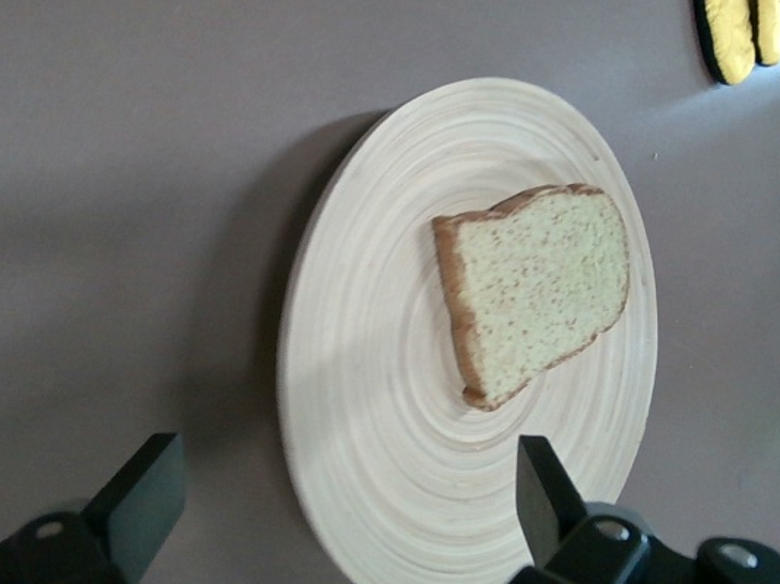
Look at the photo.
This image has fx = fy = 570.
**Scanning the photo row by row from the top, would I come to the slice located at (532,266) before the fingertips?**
Yes.

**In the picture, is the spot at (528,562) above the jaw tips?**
No.

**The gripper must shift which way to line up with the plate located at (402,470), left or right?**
Confirmed: right.

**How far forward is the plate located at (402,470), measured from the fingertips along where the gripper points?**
13.3 centimetres forward.

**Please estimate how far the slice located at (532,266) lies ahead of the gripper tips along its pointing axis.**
About 18.3 centimetres.

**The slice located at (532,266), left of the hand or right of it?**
Right, as far as I can tell.

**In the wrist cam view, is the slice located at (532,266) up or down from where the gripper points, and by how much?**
Shift 3.9 centimetres up to line up.

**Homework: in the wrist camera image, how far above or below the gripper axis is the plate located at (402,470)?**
6.6 centimetres down in the tool frame.

